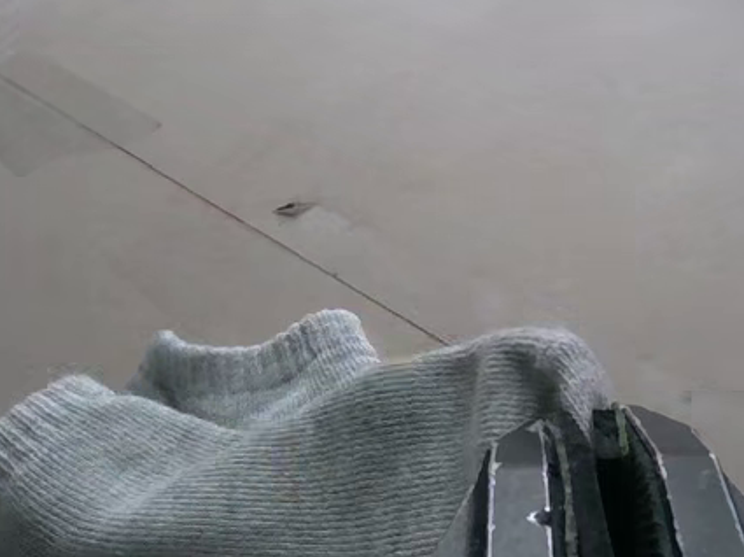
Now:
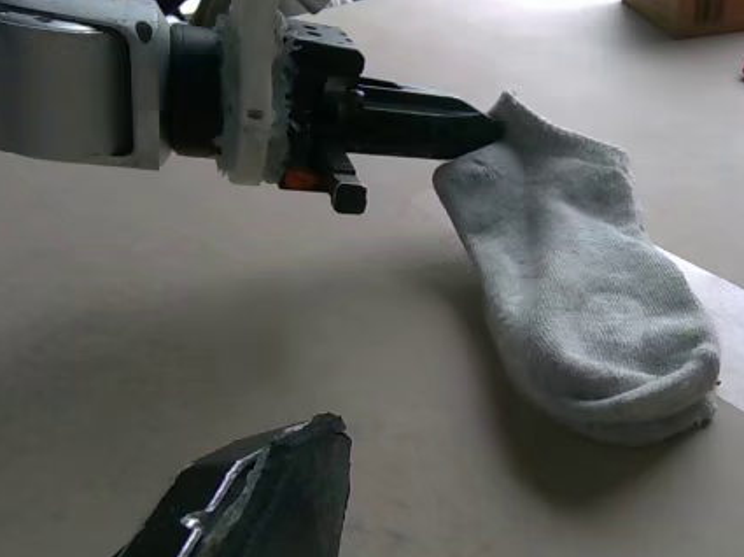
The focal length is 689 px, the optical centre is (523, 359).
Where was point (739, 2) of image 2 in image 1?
out of view
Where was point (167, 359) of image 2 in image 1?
out of view
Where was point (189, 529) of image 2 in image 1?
on the gripper
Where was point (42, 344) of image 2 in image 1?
out of view
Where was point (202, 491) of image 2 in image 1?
on the gripper
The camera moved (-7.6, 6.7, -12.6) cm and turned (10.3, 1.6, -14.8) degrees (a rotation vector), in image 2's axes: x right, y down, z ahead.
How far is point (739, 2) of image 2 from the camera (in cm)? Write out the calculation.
In image 1: out of view, so can't triangulate
Depth ~ 51.0 cm
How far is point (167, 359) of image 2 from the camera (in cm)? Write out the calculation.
In image 1: out of view, so can't triangulate
Depth ~ 28.0 cm
